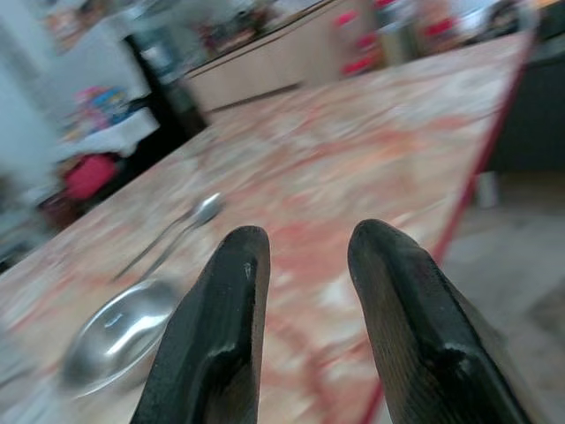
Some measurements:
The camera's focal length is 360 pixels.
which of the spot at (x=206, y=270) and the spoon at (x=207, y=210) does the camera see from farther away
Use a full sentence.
When the spot at (x=206, y=270) and the spoon at (x=207, y=210) are compared by camera distance, the farther is the spoon at (x=207, y=210).

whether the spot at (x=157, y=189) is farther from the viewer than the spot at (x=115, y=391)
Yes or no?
yes

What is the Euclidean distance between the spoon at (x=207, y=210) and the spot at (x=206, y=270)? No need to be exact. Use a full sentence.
Measured point to point, the spoon at (x=207, y=210) and the spot at (x=206, y=270) are 479 mm apart.

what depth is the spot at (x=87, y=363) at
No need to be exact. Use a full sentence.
From where the picture was taken, the spot at (x=87, y=363) is about 320 mm away.

